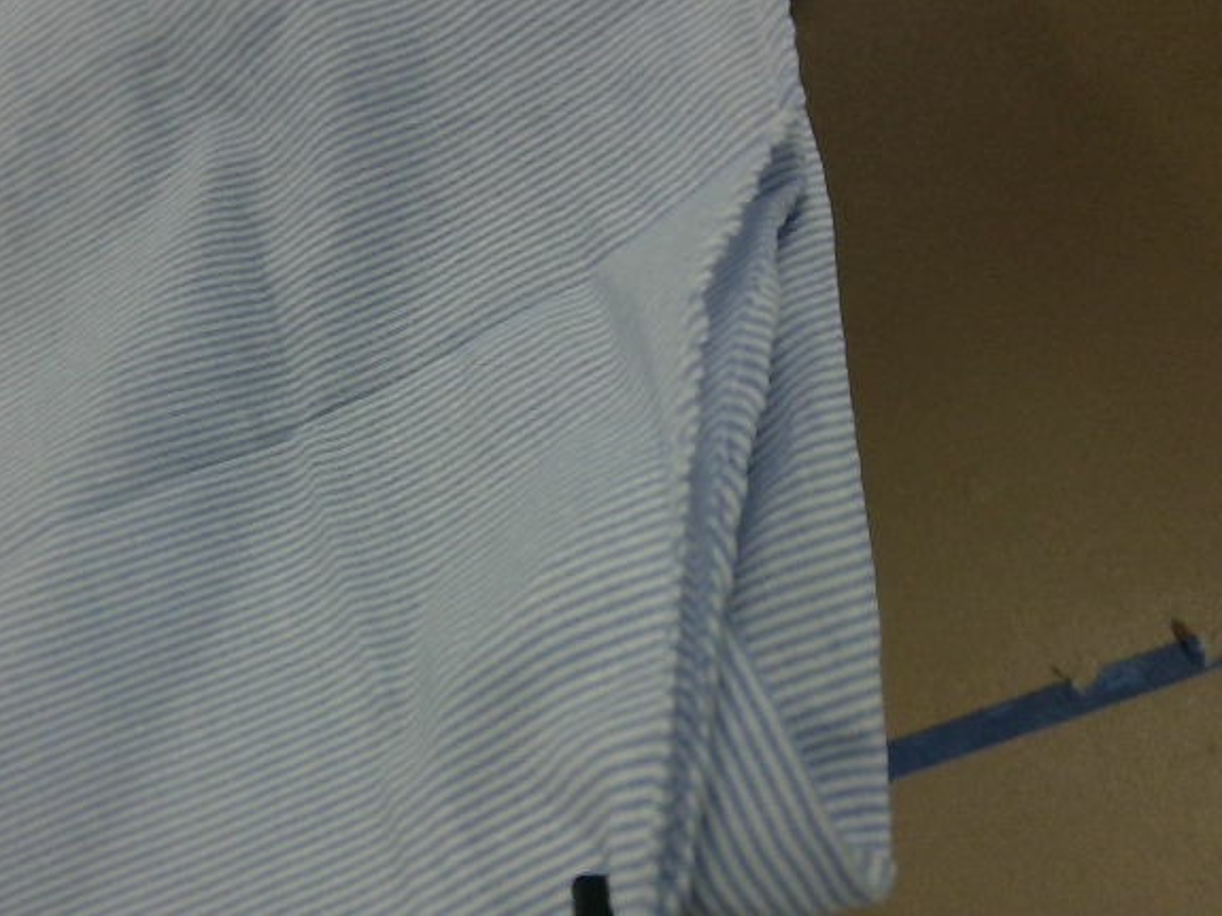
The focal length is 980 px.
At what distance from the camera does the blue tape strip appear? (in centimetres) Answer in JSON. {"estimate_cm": 23.4}
